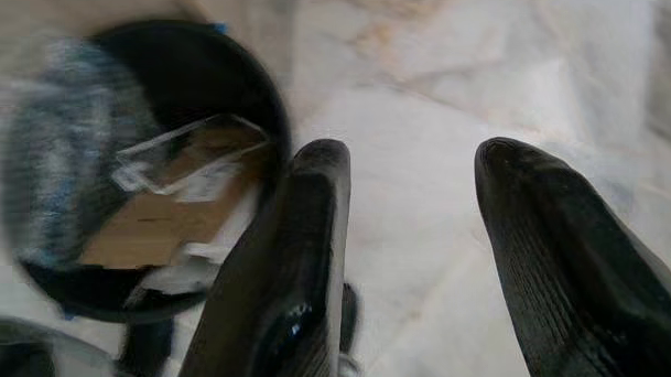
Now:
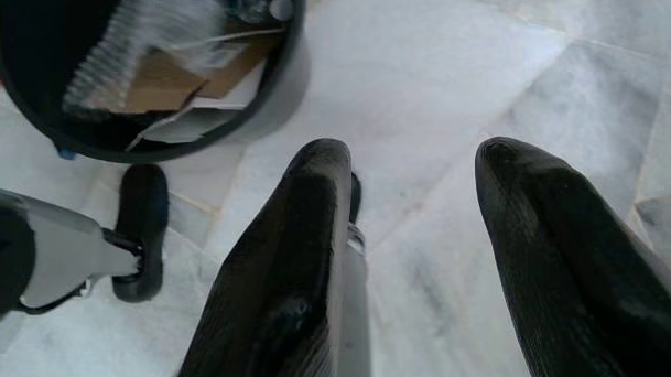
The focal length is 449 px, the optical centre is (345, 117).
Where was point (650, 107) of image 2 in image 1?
[626, 200]
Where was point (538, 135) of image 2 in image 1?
hidden
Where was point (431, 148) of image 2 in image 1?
[422, 253]
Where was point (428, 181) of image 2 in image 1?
[421, 286]
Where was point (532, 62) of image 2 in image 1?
hidden
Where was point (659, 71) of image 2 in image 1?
[631, 164]
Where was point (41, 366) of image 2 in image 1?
out of view
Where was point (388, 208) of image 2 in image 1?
[384, 317]
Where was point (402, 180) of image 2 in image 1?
[396, 287]
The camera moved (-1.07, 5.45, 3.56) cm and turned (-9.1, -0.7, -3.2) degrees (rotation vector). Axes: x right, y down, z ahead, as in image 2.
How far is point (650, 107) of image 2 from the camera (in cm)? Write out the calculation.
Match in image 1: (626, 200)
Lens distortion: small
Without the rotation = (626, 200) rotated by (9.1, 0.7, 3.2) degrees = (625, 144)
Parallax in y = 144 - 107 = 37 px
Pixels from centre = 144 - 117 = 27 px
Depth = (focal length * move down - pixels from centre * move ahead) / parallax = (449 * 5.45 - 27 * 3.56) / 37 = (2447.05 - 96.12) / 37 = 2350.93 / 37 = 63.5 cm
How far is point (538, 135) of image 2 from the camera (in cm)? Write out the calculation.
Match in image 1: hidden, so can't triangulate
Depth by eye: about 63.5 cm
